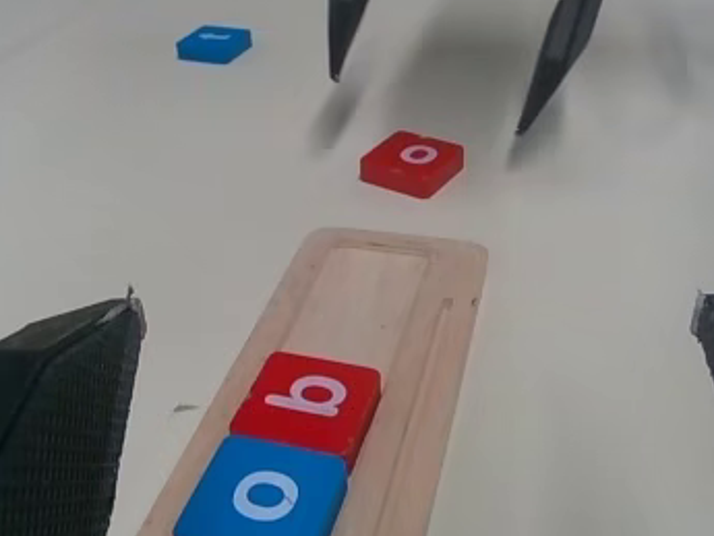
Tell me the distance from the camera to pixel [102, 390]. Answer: 8.9 cm.
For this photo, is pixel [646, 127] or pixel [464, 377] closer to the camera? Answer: Pixel [464, 377].
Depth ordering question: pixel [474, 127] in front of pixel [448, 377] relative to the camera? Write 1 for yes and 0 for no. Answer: 0
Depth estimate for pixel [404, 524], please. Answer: 18.6 cm.
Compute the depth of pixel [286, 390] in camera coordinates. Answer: 20.8 cm.
